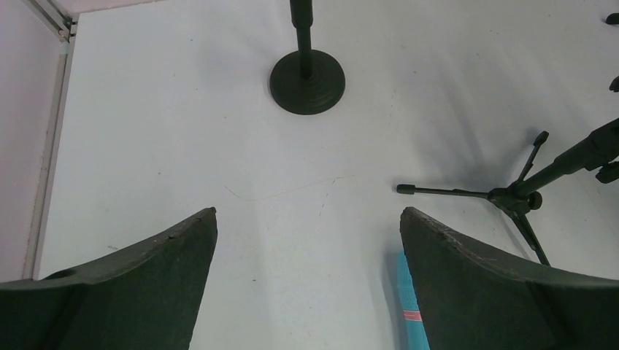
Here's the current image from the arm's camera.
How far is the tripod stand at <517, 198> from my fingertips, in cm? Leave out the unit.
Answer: 29.2
